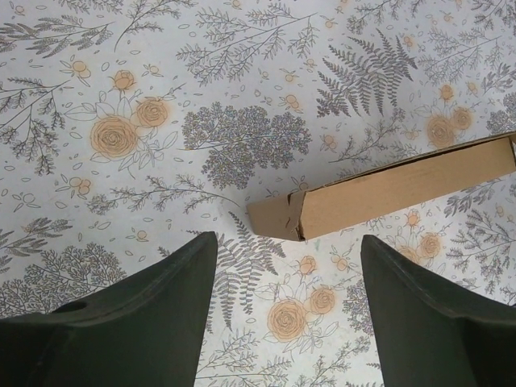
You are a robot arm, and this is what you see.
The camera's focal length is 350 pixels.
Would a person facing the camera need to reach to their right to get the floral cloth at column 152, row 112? yes
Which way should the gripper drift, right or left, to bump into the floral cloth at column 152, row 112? left
